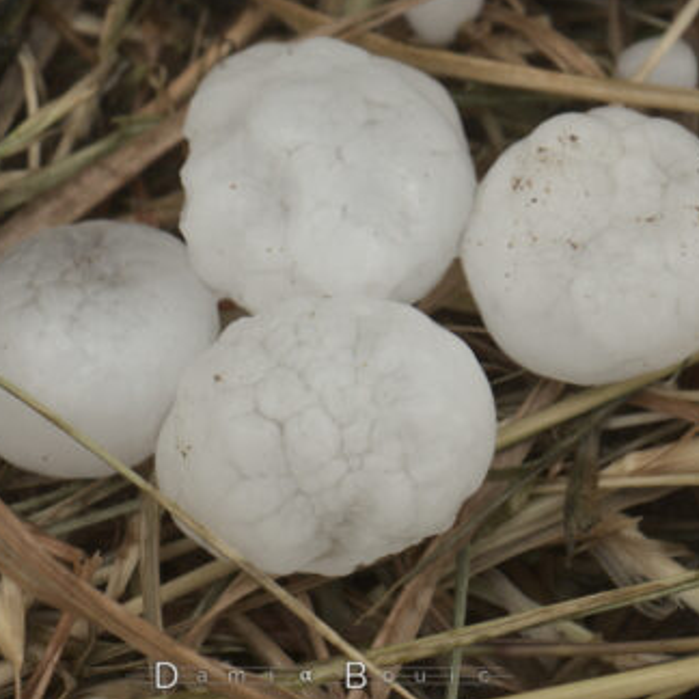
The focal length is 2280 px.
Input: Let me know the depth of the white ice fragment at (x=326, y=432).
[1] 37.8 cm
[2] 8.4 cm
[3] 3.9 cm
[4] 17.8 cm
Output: [4] 17.8 cm
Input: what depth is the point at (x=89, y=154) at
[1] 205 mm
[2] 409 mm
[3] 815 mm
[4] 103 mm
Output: [1] 205 mm
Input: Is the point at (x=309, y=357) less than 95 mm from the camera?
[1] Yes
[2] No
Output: [2] No
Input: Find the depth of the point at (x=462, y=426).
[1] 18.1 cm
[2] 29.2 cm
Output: [1] 18.1 cm
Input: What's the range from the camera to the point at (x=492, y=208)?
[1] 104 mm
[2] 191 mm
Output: [2] 191 mm
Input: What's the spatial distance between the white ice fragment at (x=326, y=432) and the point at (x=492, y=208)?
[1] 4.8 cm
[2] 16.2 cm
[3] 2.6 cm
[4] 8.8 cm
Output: [3] 2.6 cm
